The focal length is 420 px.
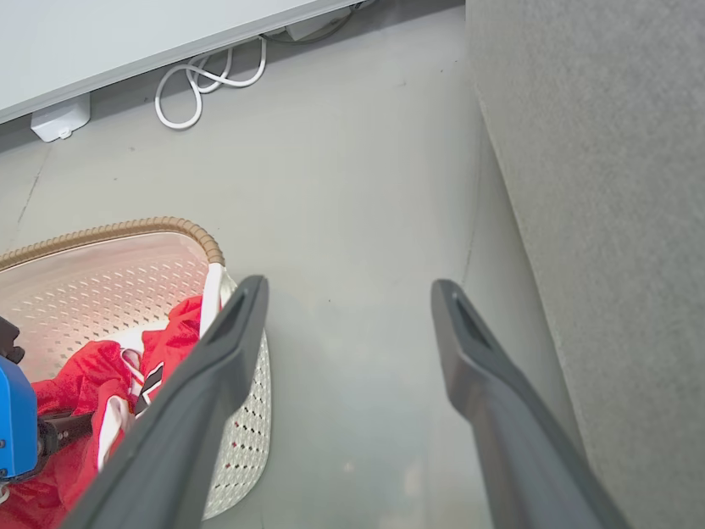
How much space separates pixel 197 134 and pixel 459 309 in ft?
2.017

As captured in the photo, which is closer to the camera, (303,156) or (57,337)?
(57,337)

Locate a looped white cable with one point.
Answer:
[212,86]

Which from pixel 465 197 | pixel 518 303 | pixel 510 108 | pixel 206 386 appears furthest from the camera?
pixel 465 197

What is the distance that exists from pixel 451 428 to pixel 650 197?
273 millimetres

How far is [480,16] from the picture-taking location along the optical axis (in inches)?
12.30

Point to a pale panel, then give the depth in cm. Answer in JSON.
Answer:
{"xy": [68, 19], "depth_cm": 54.2}

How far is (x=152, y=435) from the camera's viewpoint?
0.064m

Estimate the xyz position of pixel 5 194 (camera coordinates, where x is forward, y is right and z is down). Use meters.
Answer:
(0.659, -0.567, -0.114)

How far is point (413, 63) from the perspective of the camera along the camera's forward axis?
586 mm

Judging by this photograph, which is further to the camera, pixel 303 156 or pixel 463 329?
pixel 303 156

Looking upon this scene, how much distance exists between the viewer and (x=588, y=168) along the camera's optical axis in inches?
6.70

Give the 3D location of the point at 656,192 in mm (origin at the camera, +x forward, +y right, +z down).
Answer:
(129, 96, -23)

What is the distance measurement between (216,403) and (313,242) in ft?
1.330

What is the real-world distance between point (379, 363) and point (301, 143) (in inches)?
12.58

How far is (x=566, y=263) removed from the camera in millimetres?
207

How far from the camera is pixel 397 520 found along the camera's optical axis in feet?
1.070

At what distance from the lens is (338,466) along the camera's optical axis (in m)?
0.357

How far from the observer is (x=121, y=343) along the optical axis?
1.451 feet
